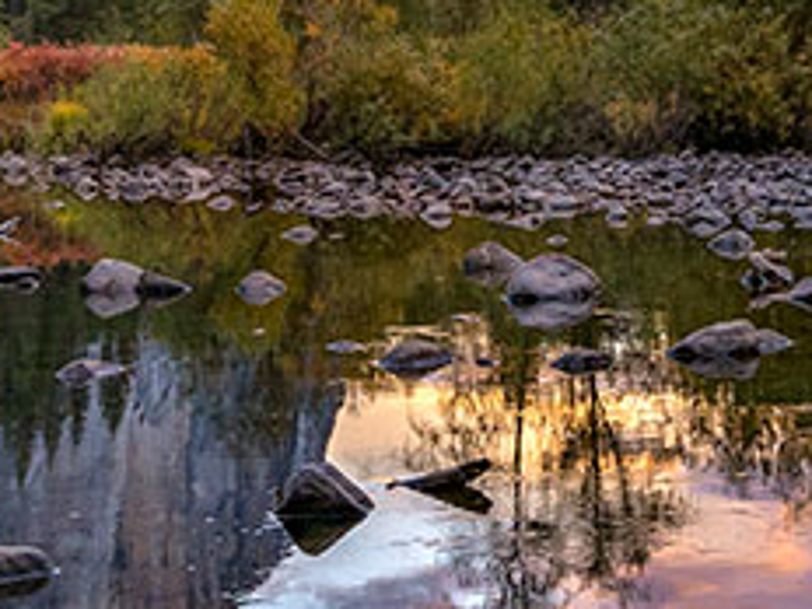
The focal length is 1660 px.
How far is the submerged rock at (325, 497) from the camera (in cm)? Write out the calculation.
Endpoints: (279, 502), (373, 505)
Physical size ≈ 36.9 cm
Size in pixels = sqrt((373 - 279)^2 + (505 - 502)^2) = 94 px
Distance from the camera = focal length * physical size / size in pixels = 1660 * 36.9 / 94 = 651.6 cm
